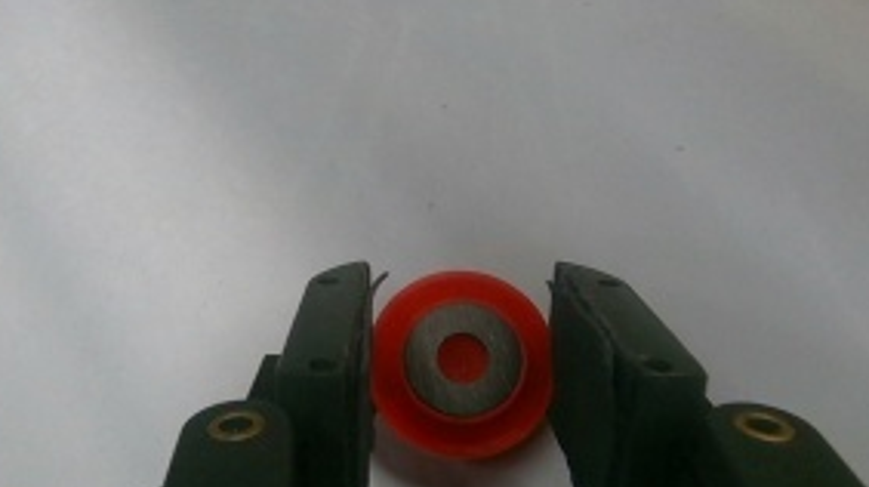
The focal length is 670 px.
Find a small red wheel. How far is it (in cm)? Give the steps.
Pixel: (436, 426)
Edge pixels: (462, 272), (462, 460)
Size in pixels = 460 − 272 = 188 px
True size ≈ 2.7 cm
Distance = focal length × true size / size in pixels = 670 × 2.7 / 188 = 9.6 cm
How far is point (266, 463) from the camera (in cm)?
6.4
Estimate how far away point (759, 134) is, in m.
0.135
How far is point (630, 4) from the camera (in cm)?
15.3
